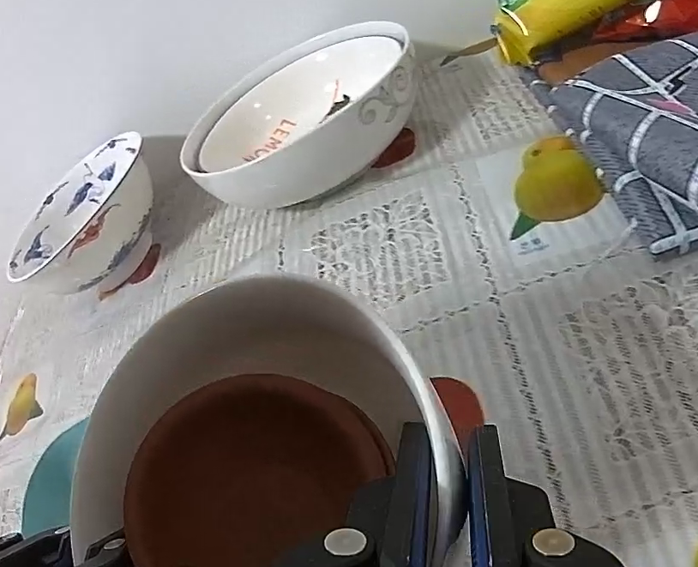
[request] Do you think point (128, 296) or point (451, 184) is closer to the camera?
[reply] point (451, 184)
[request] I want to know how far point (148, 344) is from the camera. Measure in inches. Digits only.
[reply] 6.3
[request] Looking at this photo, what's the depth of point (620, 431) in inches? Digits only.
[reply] 7.3
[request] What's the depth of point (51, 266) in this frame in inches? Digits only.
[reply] 15.1
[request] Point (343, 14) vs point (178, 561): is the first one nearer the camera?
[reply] No
